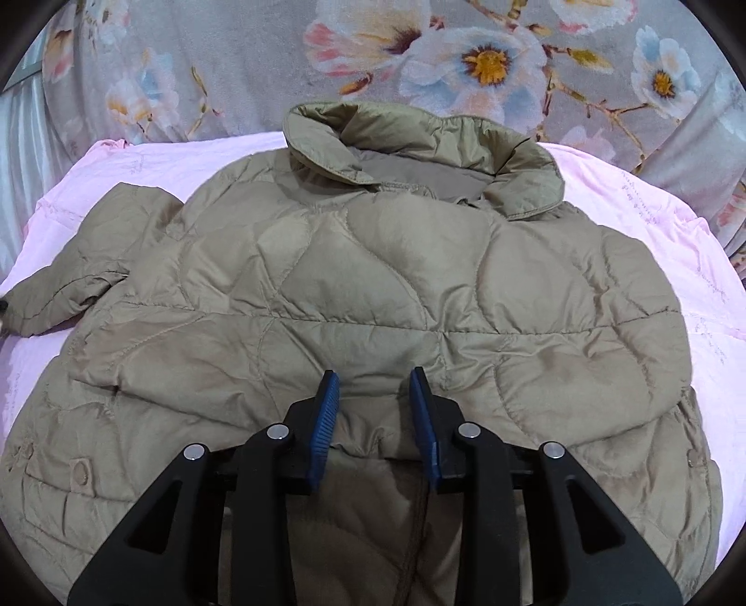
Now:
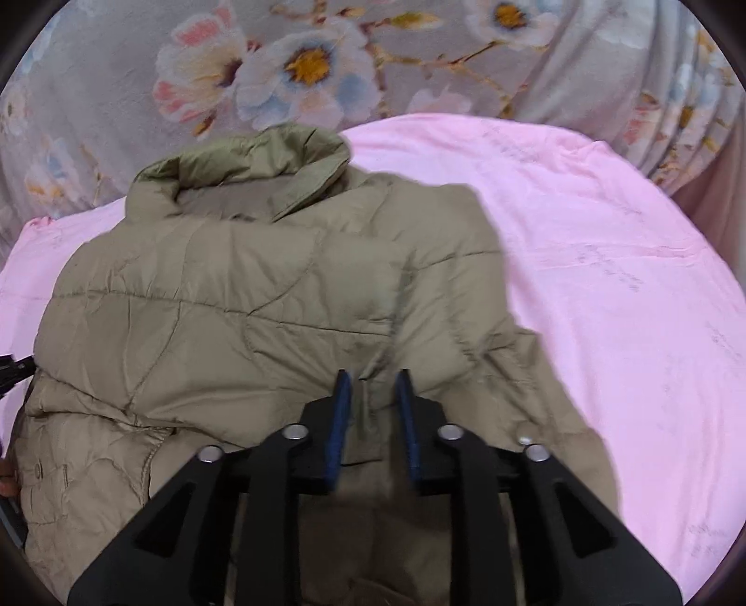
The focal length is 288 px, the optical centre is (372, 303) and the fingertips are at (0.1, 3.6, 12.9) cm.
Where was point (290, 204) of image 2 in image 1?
[529, 210]
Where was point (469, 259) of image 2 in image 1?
[673, 315]
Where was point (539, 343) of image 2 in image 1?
[694, 393]
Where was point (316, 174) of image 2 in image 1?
[552, 188]
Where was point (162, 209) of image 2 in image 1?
[343, 154]
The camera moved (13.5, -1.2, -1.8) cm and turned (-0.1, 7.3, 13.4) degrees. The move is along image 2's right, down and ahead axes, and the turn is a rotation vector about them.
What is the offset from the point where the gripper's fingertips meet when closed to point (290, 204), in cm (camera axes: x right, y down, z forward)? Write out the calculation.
In image 1: (529, 210)
Lens distortion: too large to triangulate
Depth by eye: about 20.8 cm
Right of the camera: about -6.4 cm
Down from the camera: about -7.7 cm
From the fingertips = (right, down, depth) - fingertips = (-6.4, -7.7, 20.8) - (0.1, 3.6, 12.9) = (-6.5, -11.3, 7.9) cm
Between the fingers? no
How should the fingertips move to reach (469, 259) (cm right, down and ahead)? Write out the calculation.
In image 1: (673, 315)
Lens distortion: too large to triangulate
Depth by eye: about 16.1 cm
Right of the camera: about 5.7 cm
Down from the camera: about -2.6 cm
From the fingertips = (right, down, depth) - fingertips = (5.7, -2.6, 16.1) - (0.1, 3.6, 12.9) = (5.6, -6.2, 3.2) cm
Between the fingers? no
